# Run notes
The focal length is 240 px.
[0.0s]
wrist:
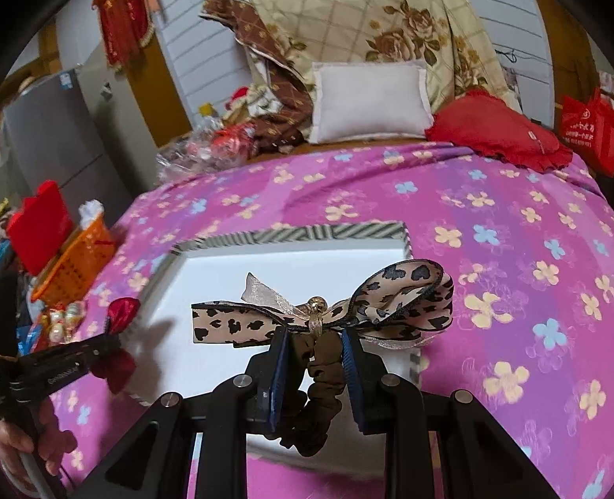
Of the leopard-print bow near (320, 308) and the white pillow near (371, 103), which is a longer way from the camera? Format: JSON {"value": "white pillow"}
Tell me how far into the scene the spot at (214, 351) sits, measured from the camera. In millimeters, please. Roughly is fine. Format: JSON {"value_mm": 218}
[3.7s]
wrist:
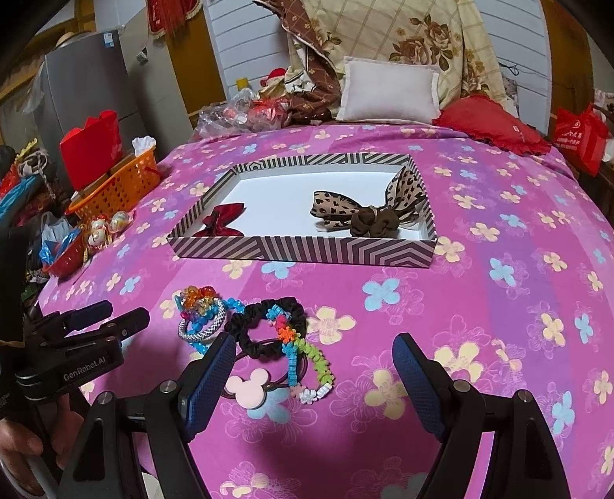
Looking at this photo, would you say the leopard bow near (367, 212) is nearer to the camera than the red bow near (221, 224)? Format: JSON {"value": true}
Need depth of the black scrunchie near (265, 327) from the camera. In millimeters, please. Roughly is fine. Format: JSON {"value_mm": 209}
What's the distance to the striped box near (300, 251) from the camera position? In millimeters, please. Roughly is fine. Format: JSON {"value_mm": 250}
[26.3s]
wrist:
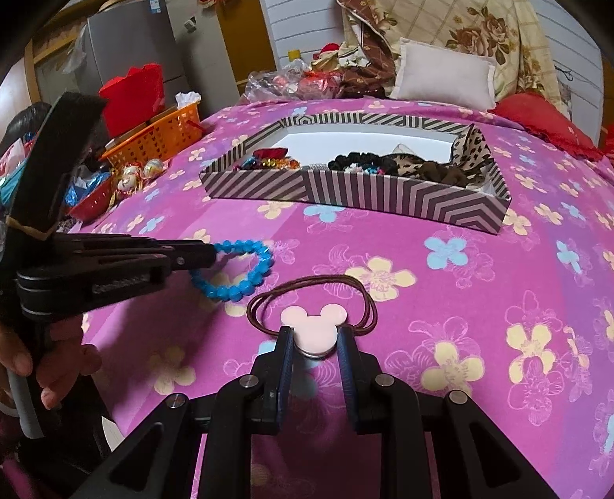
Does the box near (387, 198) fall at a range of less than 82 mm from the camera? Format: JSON {"value": false}
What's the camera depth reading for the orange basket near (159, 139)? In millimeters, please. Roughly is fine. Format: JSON {"value_mm": 511}
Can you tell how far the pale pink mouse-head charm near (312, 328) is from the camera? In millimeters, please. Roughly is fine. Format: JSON {"value_mm": 125}
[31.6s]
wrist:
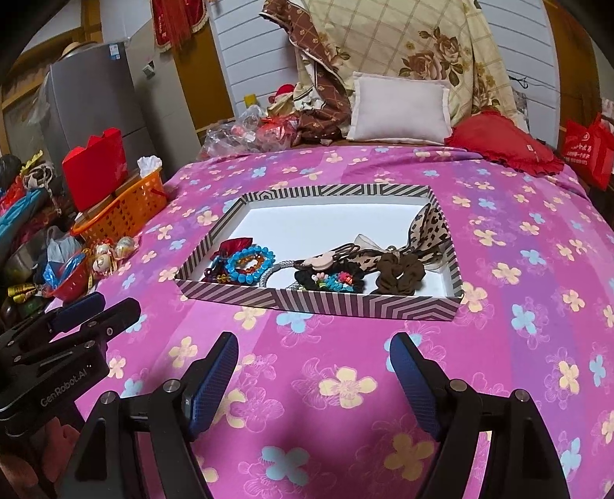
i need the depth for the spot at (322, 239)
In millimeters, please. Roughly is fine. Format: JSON {"value_mm": 337}
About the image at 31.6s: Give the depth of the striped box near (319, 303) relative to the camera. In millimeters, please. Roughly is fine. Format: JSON {"value_mm": 226}
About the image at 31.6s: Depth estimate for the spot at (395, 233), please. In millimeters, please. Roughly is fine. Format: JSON {"value_mm": 319}
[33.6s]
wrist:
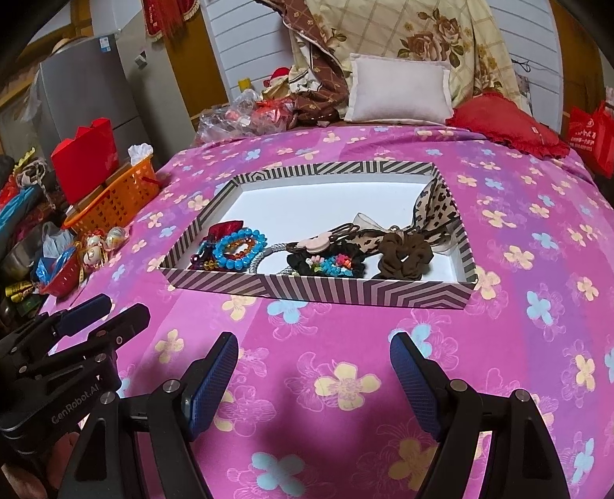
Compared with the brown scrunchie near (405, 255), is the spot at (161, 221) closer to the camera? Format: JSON {"value": false}
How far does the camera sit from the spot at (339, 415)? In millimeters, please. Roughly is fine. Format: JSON {"value_mm": 138}
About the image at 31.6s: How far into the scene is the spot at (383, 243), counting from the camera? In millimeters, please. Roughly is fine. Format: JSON {"value_mm": 307}
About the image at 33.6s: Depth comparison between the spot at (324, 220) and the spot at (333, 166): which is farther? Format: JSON {"value": "spot at (333, 166)"}
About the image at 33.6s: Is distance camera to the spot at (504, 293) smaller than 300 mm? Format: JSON {"value": true}
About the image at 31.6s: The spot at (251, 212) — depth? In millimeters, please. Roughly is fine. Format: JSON {"value_mm": 448}
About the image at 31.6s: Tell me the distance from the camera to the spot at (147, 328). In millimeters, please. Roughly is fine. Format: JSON {"value_mm": 268}
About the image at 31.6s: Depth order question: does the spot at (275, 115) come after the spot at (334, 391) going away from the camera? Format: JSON {"value": true}
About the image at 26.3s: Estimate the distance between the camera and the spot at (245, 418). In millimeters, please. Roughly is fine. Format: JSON {"value_mm": 57}
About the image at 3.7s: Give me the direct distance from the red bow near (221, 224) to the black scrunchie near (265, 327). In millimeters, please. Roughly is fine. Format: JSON {"value_mm": 185}
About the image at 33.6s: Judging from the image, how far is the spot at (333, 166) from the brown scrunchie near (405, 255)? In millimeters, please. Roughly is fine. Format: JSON {"value_mm": 208}
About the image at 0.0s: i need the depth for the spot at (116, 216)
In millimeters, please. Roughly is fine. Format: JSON {"value_mm": 1097}
